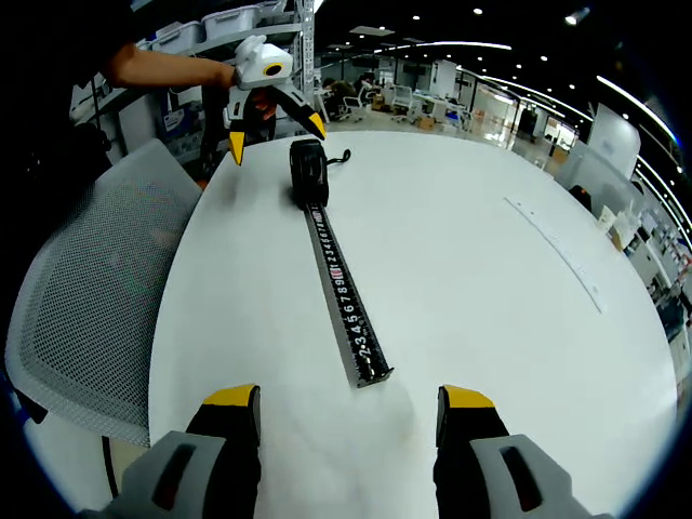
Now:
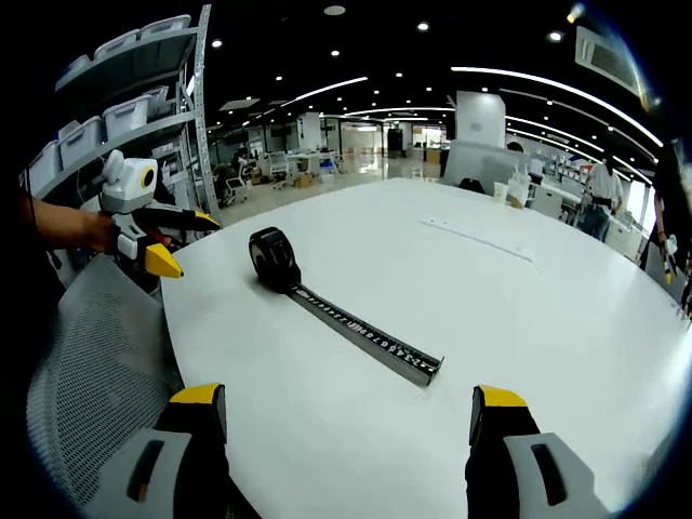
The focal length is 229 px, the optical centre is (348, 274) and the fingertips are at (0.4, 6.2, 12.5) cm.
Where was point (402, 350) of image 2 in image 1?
[361, 328]
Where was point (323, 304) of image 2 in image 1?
[327, 234]
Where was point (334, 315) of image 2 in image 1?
[327, 250]
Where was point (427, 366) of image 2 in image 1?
[371, 365]
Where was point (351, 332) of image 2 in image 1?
[328, 277]
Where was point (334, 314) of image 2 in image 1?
[329, 249]
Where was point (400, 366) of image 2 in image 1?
[345, 346]
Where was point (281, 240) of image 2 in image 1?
[314, 154]
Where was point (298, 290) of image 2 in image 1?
[316, 211]
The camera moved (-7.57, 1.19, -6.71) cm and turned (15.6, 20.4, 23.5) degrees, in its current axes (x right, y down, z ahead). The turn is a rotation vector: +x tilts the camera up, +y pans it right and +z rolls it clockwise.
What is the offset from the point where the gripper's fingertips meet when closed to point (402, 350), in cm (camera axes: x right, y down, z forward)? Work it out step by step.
Same point in image 1: (361, 328)
Lens distortion: small
With the camera's turn undone = (361, 328) rotated by (-15.6, -20.4, -23.5) degrees = (314, 408)
Disparity in x = 314 − 402 = -88 px
Pixels from centre = 314 − 348 = -34 px
Depth = (focal length × move right − pixels from centre × move ahead) ÷ disparity = (229 × (-7.57) − (-34) × (-6.71)) ÷ (-88) = (-1733.53 − 228.14) ÷ (-88) = -1961.67 ÷ (-88) = 22.3 cm
Right of the camera ≈ 5.6 cm
Down from the camera ≈ 7.9 cm
Offset = (right, down, depth) − fingertips = (5.6, 7.9, 22.3) − (0.4, 6.2, 12.5) = (5.2, 1.7, 9.8) cm
Is that point where the fingertips would close? no
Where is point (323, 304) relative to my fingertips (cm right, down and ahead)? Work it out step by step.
Same point in image 1: (327, 234)
Lens distortion: small
With the camera's turn undone = (327, 234) rotated by (-15.6, -20.4, -23.5) degrees = (237, 326)
Disparity in x = 237 − 323 = -86 px
Pixels from centre = 237 − 348 = -111 px
Depth = (focal length × move right − pixels from centre × move ahead) ÷ disparity = (229 × (-7.57) − (-111) × (-6.71)) ÷ (-86) = (-1733.53 − 744.81) ÷ (-86) = -2478.34 ÷ (-86) = 28.8 cm
Right of the camera = (x − centre x) × depth ÷ focal length = (323 − 348) × 28.8 ÷ 229 = -3.1 cm
Down from the camera = (y − centre y) × depth ÷ focal length = (304 − 274) × 28.8 ÷ 229 = 3.8 cm
Offset = (right, down, depth) − fingertips = (-3.1, 3.8, 28.8) − (0.4, 6.2, 12.5) = (-3.5, -2.4, 16.3) cm
Is that point where the fingertips would close? no
